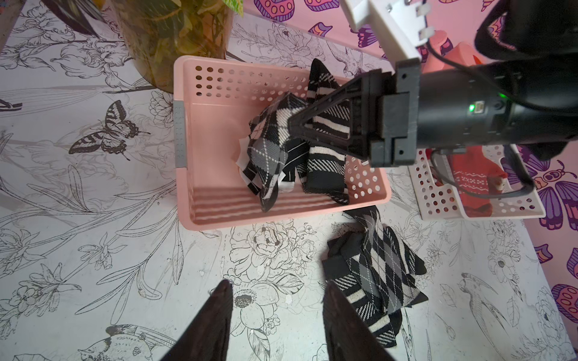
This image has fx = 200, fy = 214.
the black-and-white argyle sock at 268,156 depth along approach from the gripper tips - 6 in
